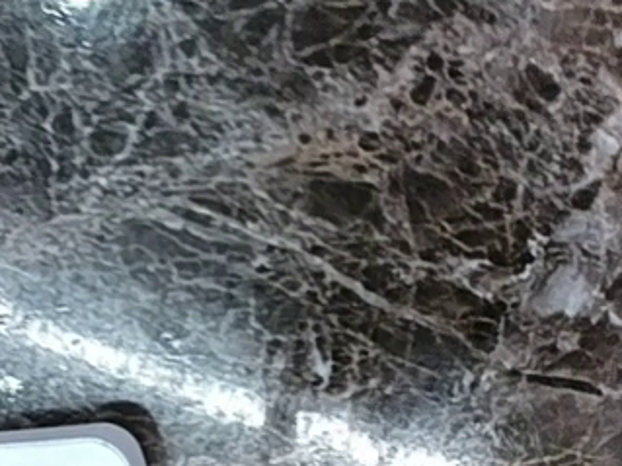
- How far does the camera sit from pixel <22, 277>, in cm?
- 13.6 cm
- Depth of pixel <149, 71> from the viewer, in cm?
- 12.6 cm
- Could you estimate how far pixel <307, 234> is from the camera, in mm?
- 129 mm
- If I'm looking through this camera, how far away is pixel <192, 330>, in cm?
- 13.5 cm
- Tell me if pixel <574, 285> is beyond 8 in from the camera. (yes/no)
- no
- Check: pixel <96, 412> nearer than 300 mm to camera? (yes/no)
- yes
